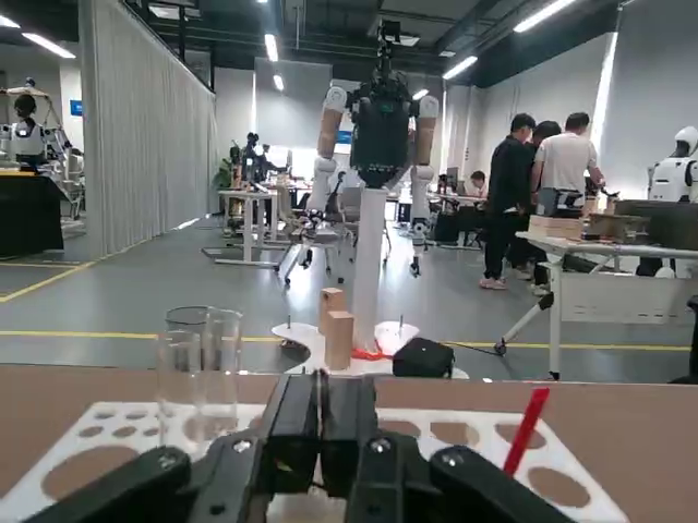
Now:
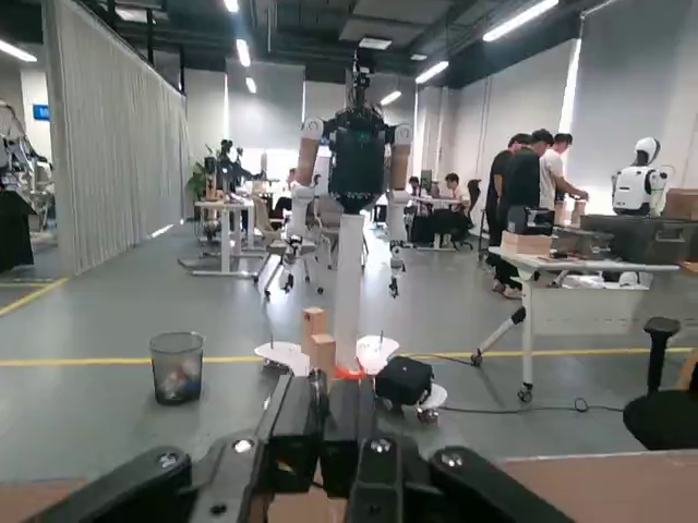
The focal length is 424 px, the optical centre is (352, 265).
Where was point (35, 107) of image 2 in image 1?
[72, 102]
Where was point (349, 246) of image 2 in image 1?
[369, 222]
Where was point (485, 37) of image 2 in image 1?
[517, 28]
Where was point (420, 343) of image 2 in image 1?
[441, 333]
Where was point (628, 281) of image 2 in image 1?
[665, 276]
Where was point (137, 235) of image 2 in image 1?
[164, 226]
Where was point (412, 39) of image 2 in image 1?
[441, 35]
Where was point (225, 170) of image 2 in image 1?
[250, 162]
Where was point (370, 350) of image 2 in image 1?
[389, 334]
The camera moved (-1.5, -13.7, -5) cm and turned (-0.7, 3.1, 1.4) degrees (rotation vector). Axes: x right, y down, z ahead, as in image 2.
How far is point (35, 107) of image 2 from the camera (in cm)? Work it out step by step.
In image 1: (72, 102)
Lens distortion: small
With the camera's turn undone = (72, 102) rotated by (0.7, -3.1, -1.4) degrees = (32, 97)
Shift in y = 97 - 107 = -10 px
Pixels from centre = 97 - 265 = -168 px
Depth = (focal length * move down - pixels from centre * move ahead) / shift = (424 * (-13.7) - (-168) * (-5)) / (-10) = (-5808.8 - 840) / (-10) = -6648.8 / (-10) = 664.9 cm
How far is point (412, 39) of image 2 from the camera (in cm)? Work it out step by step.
In image 1: (441, 35)
Lens distortion: small
With the camera's turn undone = (441, 35) rotated by (0.7, -3.1, -1.4) degrees = (412, 29)
Shift in y = 29 - 39 = -10 px
Pixels from centre = 29 - 265 = -236 px
Depth = (focal length * move down - pixels from centre * move ahead) / shift = (424 * (-13.7) - (-236) * (-5)) / (-10) = (-5808.8 - 1180) / (-10) = -6988.8 / (-10) = 698.9 cm
